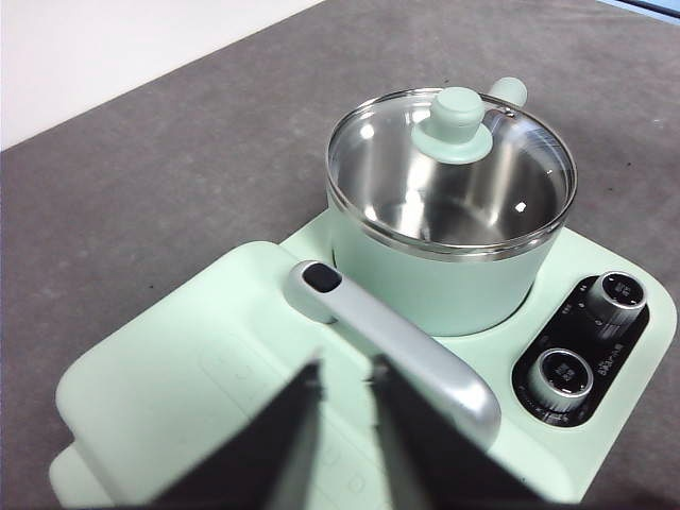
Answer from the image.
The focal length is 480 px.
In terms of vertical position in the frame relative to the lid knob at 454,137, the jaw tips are further down.
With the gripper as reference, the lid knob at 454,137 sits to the right.
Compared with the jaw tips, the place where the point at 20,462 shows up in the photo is lower.
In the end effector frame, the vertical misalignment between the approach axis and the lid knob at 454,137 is 3.7 cm up.
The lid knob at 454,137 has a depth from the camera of 28.3 cm.
